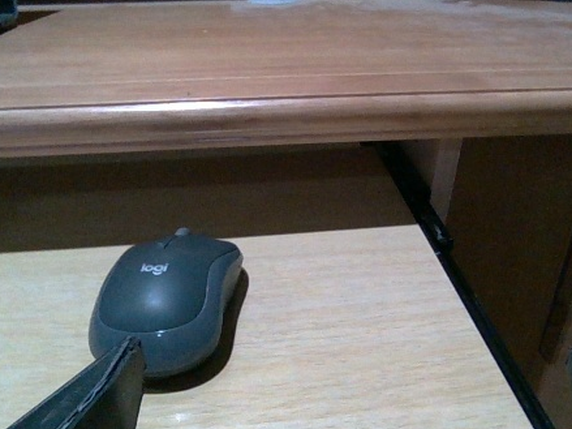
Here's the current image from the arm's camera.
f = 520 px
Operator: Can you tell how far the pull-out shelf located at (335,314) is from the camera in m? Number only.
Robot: 0.244
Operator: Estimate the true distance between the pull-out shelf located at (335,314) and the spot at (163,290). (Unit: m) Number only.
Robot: 0.083
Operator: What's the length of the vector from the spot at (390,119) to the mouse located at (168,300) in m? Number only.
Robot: 0.150
